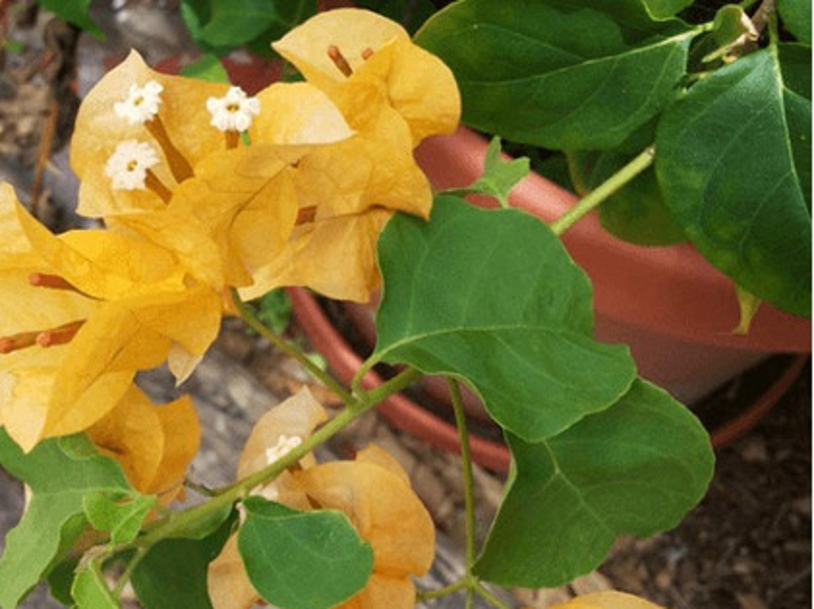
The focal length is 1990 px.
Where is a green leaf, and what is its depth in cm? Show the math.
Location: (495, 316)
Edge pixels: (387, 225), (608, 405)
Size in the image = √((608 − 387)² + (405 − 225)²) = 285 px
Actual size ≈ 7.9 cm
Depth = focal length × actual size / size in the image = 1990 × 7.9 / 285 = 55.2 cm
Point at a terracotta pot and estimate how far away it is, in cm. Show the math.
Location: (627, 314)
Edge pixels: (294, 290), (809, 337)
Size in the image = √((809 − 294)² + (337 − 290)²) = 517 px
Actual size ≈ 18.8 cm
Depth = focal length × actual size / size in the image = 1990 × 18.8 / 517 = 72.4 cm
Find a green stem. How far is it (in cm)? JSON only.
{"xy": [466, 513], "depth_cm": 62.5}
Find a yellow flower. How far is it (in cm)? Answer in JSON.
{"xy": [66, 323], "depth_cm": 56.4}
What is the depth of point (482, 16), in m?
0.604
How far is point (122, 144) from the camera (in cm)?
55.3
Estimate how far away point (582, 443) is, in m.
0.592
